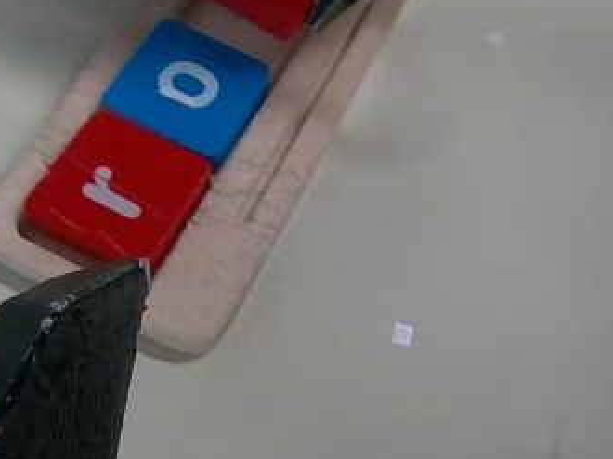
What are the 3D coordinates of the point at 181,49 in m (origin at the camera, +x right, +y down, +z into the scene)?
(-0.031, -0.044, 0.181)

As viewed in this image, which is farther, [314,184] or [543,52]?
[543,52]

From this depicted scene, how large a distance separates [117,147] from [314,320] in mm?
59

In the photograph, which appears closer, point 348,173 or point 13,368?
point 13,368

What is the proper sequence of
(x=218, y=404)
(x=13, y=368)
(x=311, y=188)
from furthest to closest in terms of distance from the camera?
1. (x=311, y=188)
2. (x=218, y=404)
3. (x=13, y=368)

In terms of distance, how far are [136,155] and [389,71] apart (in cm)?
7.2

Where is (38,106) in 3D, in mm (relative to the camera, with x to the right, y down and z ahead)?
(-64, -29, 178)

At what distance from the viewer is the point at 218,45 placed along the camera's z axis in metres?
0.18

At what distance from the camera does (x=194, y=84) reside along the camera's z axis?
17.8 cm

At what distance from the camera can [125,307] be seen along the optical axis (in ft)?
0.31

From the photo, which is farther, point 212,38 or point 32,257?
point 212,38

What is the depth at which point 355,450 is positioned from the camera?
15.4 centimetres

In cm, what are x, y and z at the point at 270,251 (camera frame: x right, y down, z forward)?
(-0.8, 0.5, 17.1)

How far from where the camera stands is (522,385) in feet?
0.54

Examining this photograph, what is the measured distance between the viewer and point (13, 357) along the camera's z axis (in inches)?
2.74

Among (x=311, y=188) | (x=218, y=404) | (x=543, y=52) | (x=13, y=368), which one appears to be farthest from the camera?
(x=543, y=52)

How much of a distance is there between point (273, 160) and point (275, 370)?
5.1 centimetres

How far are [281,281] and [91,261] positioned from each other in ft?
0.14

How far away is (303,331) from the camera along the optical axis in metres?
0.16

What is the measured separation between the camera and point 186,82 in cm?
17.7

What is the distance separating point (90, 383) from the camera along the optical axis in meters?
0.08

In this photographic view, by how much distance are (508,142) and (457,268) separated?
0.04 meters

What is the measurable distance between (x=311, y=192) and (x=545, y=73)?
0.08 m
